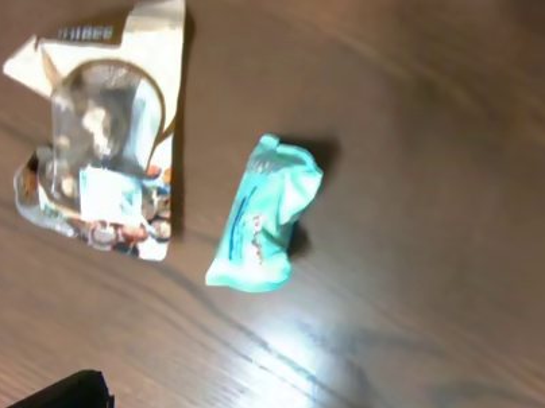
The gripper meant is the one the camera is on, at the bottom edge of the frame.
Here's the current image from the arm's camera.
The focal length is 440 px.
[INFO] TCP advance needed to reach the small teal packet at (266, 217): 22 cm
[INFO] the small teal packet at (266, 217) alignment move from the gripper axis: left: 4 cm, down: 5 cm
